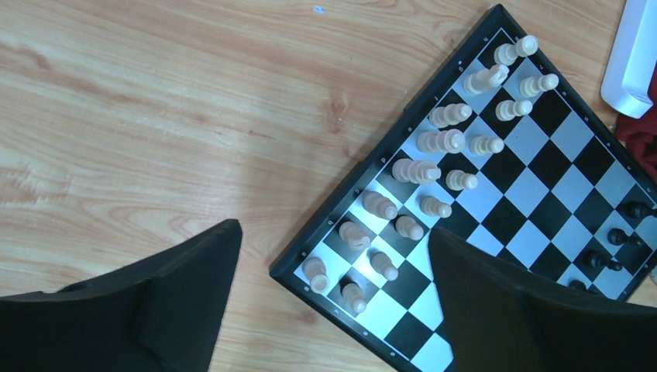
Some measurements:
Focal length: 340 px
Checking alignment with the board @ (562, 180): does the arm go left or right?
right
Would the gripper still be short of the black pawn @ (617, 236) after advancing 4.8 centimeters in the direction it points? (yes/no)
Yes.
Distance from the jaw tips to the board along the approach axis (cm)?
11.3
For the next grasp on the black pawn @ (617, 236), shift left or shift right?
right
